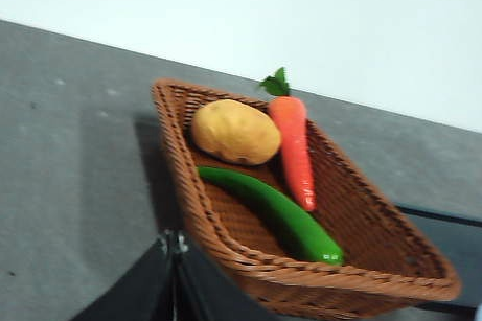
(1) From the camera's view, to which side is the gripper displaced from the pepper near (304,237), left or right?
Solution: Left.
(2) Seen from the camera, to align the gripper with the pepper near (304,237), should I move the gripper left or right?
Solution: Right.
